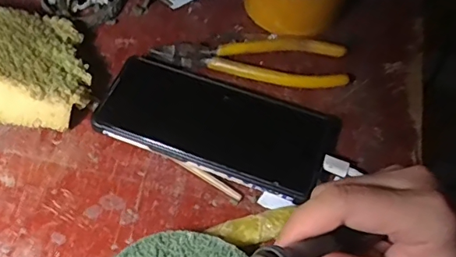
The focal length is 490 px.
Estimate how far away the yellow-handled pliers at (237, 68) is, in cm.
40.2
